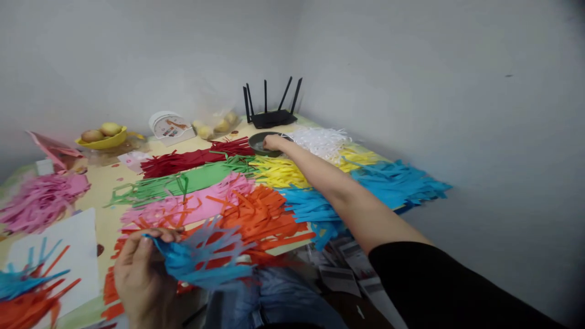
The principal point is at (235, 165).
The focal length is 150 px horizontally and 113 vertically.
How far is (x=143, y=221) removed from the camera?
1.293 feet

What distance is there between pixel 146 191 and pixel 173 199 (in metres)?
0.119

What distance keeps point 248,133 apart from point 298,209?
49.3 centimetres

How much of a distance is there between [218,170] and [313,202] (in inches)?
12.73

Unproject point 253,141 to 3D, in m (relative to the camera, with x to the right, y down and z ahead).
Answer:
(0.078, -0.136, 0.628)

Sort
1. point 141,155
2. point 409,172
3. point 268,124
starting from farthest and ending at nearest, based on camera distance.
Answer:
point 268,124, point 141,155, point 409,172

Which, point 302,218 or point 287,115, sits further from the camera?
point 287,115

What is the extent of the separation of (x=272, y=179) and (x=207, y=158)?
28.1cm

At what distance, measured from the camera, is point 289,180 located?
0.452m

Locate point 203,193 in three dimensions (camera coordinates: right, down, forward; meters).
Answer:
(-0.100, 0.120, 0.465)

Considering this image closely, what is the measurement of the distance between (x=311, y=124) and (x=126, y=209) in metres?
0.875

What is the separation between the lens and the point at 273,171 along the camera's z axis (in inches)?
18.31

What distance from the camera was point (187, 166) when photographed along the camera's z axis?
0.564m

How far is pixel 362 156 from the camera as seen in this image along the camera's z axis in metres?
0.474

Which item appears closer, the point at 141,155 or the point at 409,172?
the point at 409,172

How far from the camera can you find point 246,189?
1.442 ft

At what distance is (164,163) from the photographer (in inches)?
22.13

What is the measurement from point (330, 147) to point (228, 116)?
0.462 metres

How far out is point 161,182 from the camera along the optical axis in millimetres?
511

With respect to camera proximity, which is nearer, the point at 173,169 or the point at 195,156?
the point at 173,169

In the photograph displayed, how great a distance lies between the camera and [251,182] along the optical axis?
46.5cm

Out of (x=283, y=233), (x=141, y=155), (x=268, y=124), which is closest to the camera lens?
(x=283, y=233)

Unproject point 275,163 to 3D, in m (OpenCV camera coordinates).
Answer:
(0.138, -0.008, 0.493)
